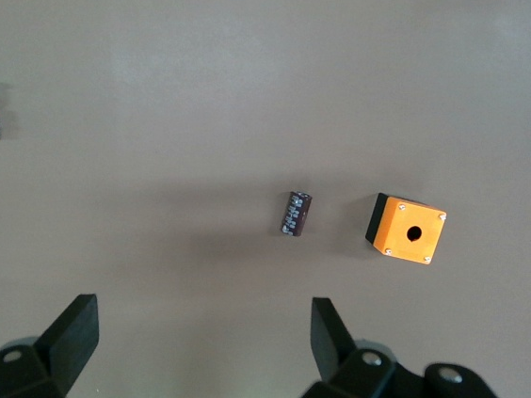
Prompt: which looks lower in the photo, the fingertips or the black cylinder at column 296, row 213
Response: the fingertips

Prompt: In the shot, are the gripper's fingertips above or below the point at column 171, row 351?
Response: above

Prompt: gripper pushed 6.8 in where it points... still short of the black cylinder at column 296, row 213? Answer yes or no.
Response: yes

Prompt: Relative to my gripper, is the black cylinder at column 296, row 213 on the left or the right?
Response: right

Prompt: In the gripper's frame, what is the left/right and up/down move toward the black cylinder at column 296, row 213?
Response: right by 4.2 in and down by 1.6 in

